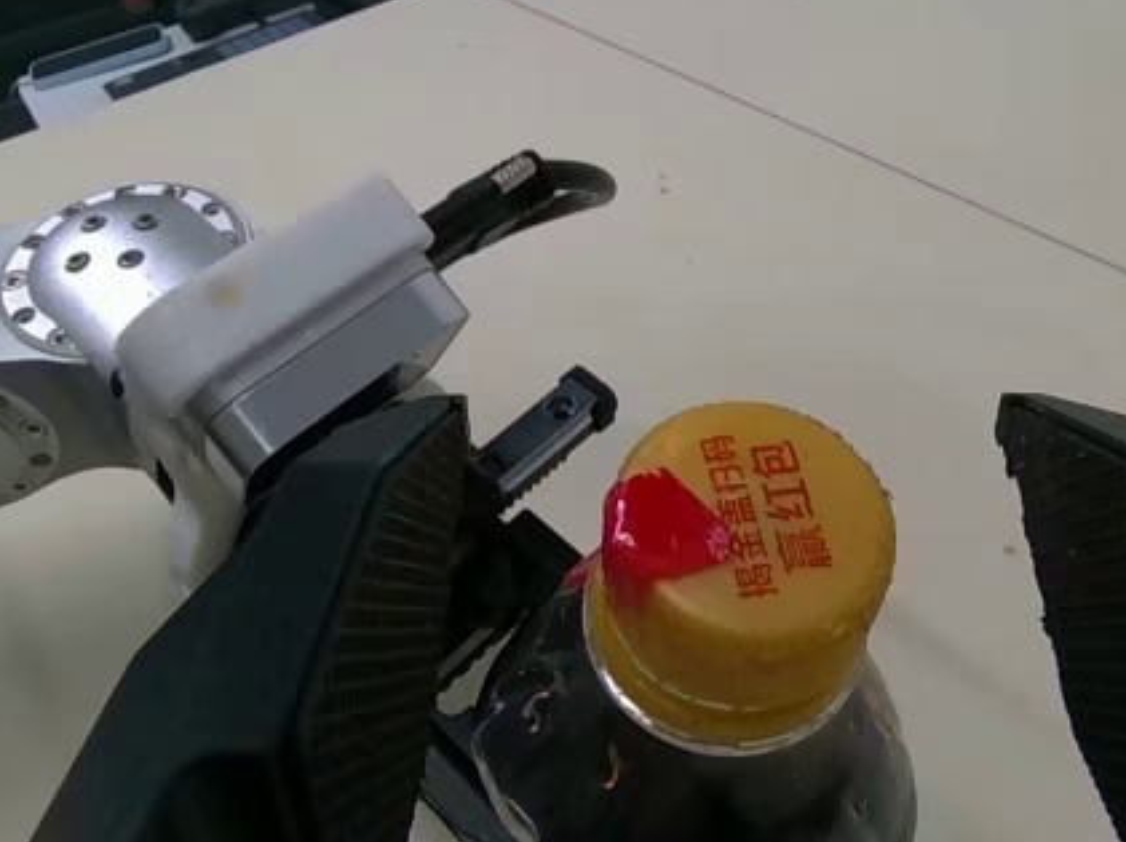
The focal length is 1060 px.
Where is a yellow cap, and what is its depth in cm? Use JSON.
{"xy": [731, 650], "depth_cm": 9.6}
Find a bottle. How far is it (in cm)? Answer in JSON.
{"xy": [688, 749], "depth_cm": 11.3}
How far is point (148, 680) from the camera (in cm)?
6.2
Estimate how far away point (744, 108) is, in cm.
51.3
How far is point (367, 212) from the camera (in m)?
0.168
